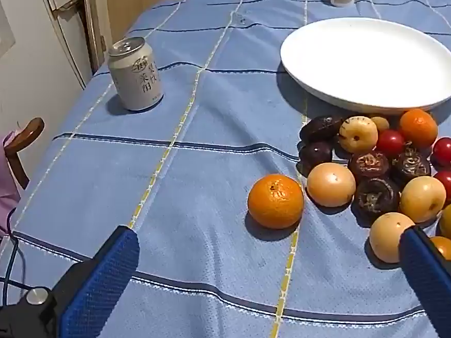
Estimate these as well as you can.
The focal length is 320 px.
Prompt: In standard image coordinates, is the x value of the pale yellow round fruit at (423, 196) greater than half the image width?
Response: yes

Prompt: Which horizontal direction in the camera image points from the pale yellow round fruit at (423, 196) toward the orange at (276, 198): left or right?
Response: left

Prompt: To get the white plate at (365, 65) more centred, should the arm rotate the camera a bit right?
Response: yes

